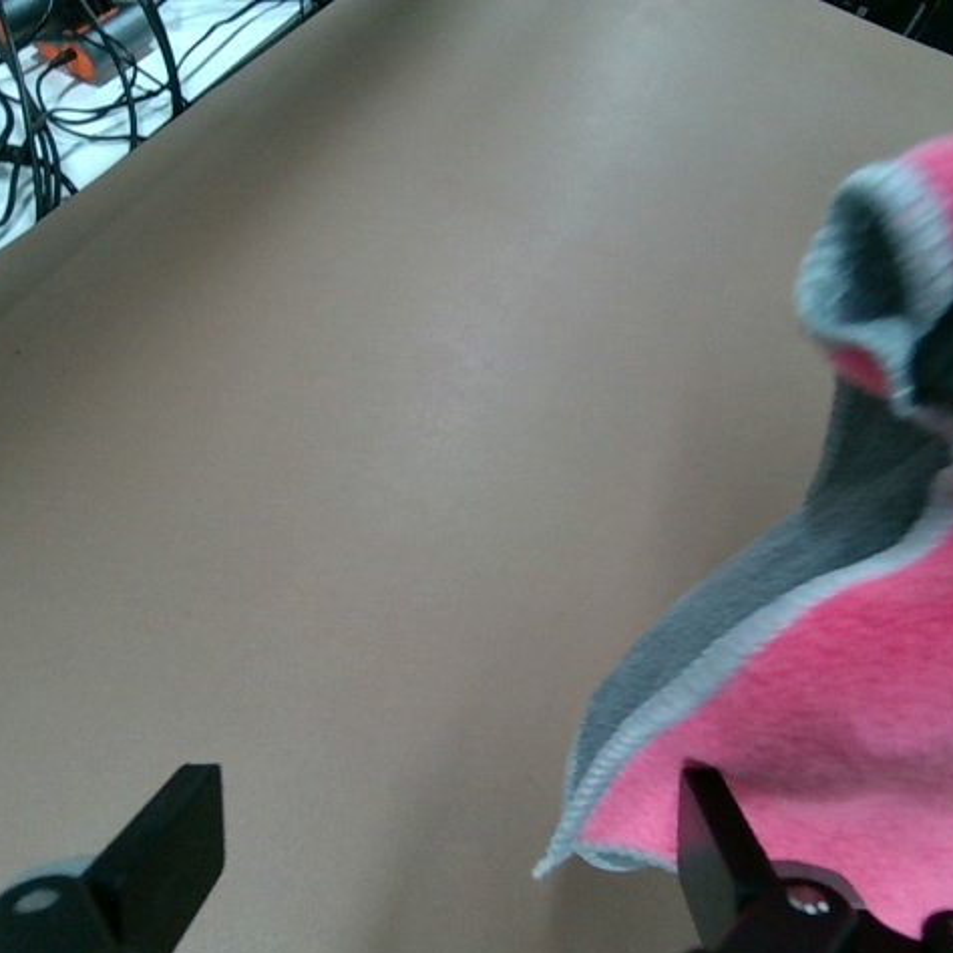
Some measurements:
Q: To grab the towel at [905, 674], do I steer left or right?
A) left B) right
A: B)
